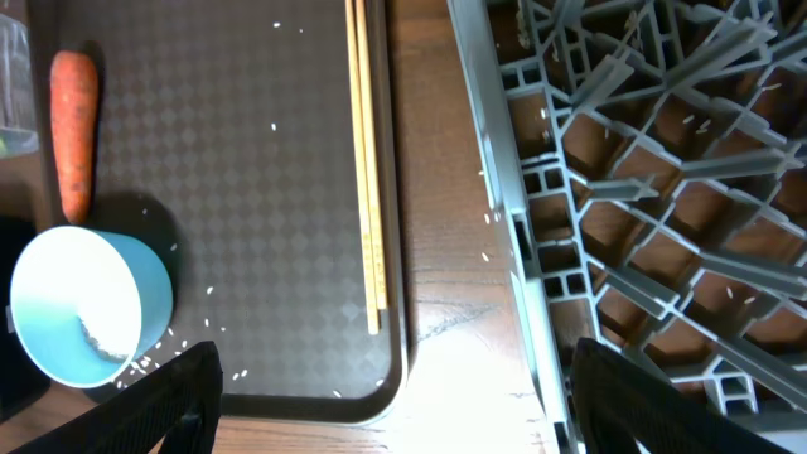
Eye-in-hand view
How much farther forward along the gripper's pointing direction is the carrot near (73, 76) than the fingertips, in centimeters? Approximately 25.7 cm.
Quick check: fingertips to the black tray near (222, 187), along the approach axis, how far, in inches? That'd be 8.9 in.
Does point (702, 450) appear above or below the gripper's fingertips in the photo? Point (702, 450) appears below the gripper's fingertips in the photo.
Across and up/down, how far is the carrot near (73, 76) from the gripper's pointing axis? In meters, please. The alignment correction needed for the carrot near (73, 76) in the gripper's own frame is 0.252 m to the left and 0.046 m up.
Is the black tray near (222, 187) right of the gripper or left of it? Left for the black tray near (222, 187).
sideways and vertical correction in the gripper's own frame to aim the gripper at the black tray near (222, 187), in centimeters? You'd move 13.9 cm to the left and 3.4 cm down.
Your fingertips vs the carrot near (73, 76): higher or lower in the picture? In the picture, the fingertips appear lower than the carrot near (73, 76).
